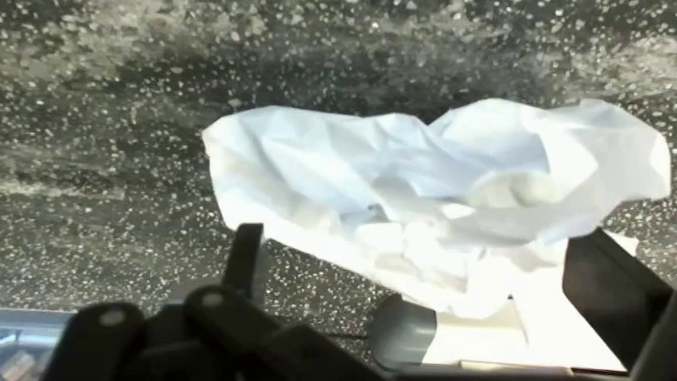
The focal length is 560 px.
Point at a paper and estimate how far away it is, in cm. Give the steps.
Location: (428, 212)
Edges: (223, 217), (619, 204)
Size in the image = √((619 − 223)² + (217 − 204)²) = 396 px
Actual size ≈ 12.0 cm
Distance from the camera = focal length × actual size ÷ size in the image = 560 × 12.0 ÷ 396 = 17.0 cm
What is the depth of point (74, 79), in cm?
19.5
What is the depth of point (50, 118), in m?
0.207
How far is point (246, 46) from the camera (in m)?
0.184
